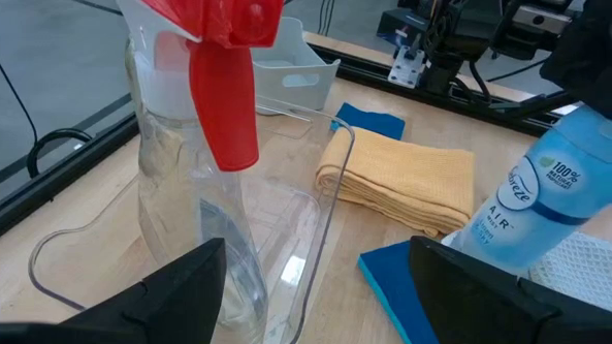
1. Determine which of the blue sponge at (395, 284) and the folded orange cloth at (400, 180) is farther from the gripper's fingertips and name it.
The folded orange cloth.
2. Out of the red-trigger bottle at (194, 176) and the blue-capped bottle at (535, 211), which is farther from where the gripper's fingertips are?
The blue-capped bottle.
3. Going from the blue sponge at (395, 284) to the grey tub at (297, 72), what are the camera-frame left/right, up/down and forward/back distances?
Left: 3.4 inches, up: 10.2 inches and forward: 6.4 inches.
